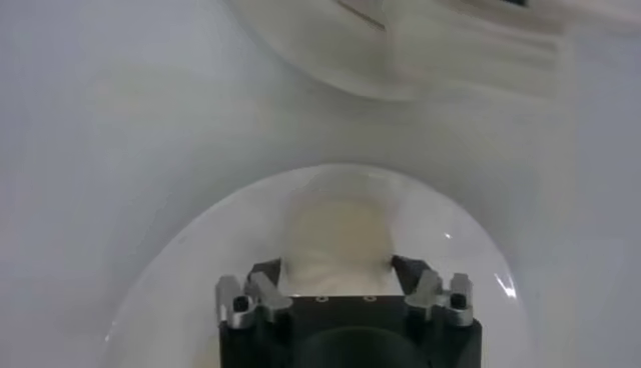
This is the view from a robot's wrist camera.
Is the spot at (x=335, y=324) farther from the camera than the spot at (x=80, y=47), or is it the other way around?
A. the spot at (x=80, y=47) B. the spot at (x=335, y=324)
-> A
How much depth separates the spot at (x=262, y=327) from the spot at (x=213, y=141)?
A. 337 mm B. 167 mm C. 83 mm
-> C
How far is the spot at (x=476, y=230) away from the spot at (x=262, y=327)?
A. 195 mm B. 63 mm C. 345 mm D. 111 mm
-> A
